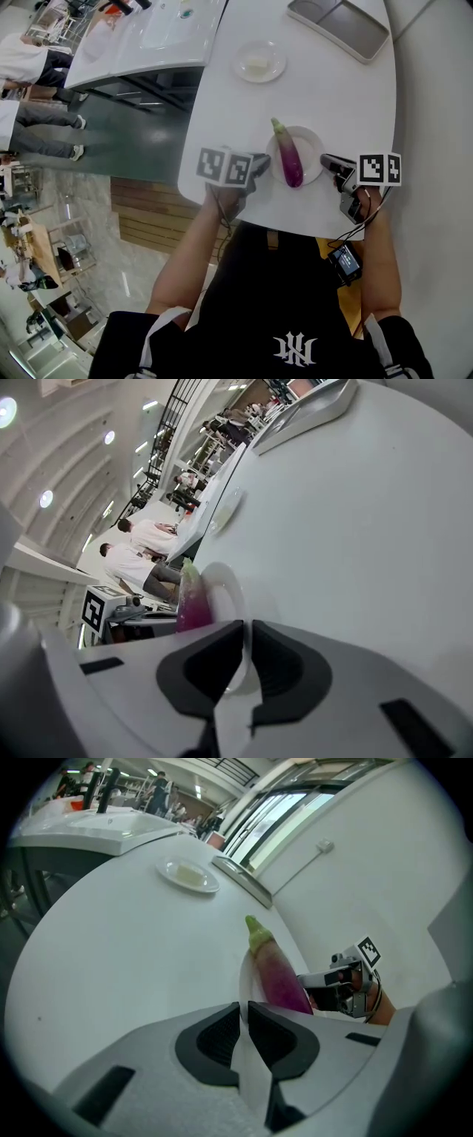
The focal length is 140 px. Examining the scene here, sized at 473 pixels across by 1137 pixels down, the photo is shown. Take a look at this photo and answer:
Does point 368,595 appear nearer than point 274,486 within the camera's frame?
Yes

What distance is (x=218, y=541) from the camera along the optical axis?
329 millimetres

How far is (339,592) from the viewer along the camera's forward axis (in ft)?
0.280

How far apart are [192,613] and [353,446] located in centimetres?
27.3

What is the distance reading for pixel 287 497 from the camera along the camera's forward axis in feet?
0.557

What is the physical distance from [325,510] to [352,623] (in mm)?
106

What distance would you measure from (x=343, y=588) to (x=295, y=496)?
13.2 centimetres

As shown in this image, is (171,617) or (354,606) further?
(171,617)

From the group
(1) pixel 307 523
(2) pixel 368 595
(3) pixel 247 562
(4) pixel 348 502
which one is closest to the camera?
(2) pixel 368 595

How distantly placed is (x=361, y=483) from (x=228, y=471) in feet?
2.220

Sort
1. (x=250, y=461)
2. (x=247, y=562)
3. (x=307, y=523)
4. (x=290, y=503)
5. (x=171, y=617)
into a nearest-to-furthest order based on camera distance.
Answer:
(x=307, y=523)
(x=290, y=503)
(x=247, y=562)
(x=171, y=617)
(x=250, y=461)

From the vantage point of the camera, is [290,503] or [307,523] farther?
[290,503]

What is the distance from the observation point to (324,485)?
12.0 cm

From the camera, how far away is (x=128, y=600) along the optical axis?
0.225 metres

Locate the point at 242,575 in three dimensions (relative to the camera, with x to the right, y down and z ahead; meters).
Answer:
(0.009, 0.010, 0.195)

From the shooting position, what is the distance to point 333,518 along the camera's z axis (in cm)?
10.4

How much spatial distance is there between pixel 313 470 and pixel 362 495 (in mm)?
92

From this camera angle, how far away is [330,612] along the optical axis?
8.6cm

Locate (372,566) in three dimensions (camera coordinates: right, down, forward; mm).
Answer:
(92, 1, 69)

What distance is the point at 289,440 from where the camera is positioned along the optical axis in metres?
0.222

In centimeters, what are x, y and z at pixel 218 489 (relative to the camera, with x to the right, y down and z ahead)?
(-9.0, -36.9, 58.0)

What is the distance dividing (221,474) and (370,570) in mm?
909

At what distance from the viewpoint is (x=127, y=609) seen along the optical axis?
0.204 m
